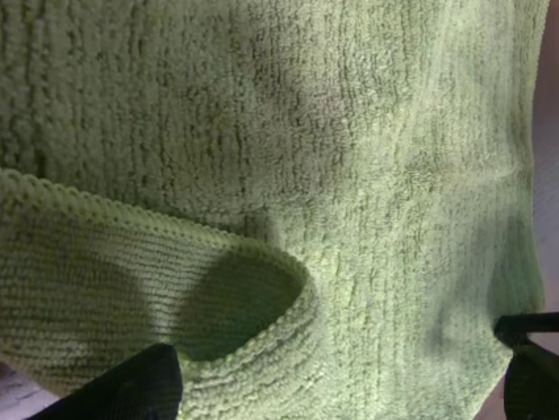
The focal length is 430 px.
| distance camera to the cloth located at (349, 150) (millimeters) | 157 |
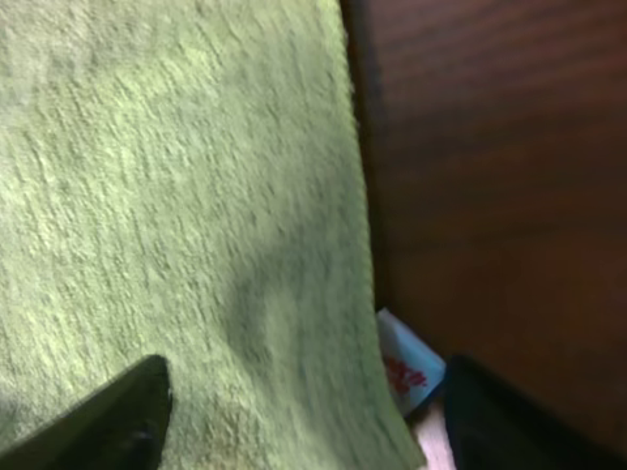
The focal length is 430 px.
| distance camera to pixel (614, 415) (millimeters) | 87 |
